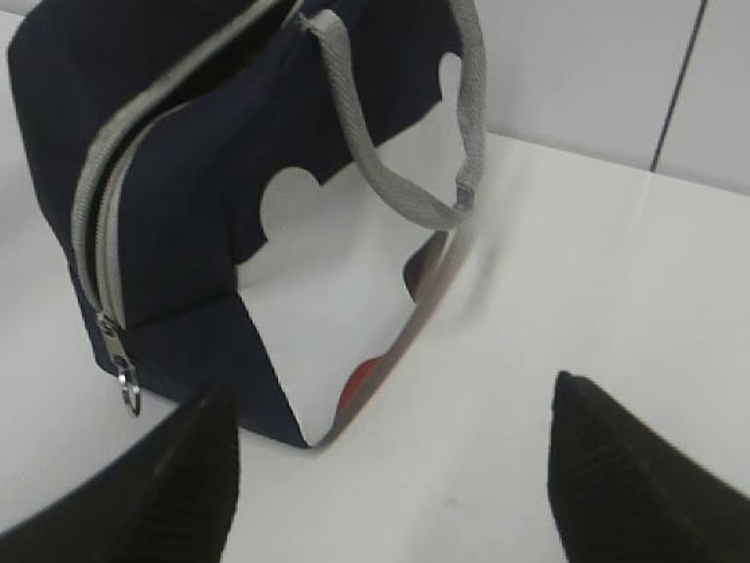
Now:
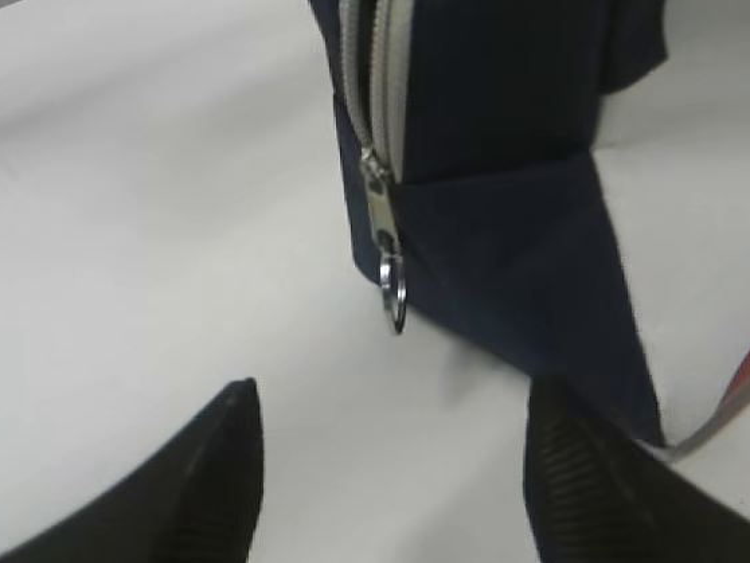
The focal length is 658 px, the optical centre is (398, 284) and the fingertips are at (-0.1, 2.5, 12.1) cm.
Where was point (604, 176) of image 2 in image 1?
[247, 304]
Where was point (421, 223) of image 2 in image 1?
[142, 347]
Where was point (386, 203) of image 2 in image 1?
[117, 340]
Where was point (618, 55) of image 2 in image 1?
[238, 241]
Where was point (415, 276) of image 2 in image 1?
[144, 374]
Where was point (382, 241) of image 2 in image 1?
[118, 361]
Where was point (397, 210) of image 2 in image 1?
[125, 342]
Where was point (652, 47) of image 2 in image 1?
[258, 236]
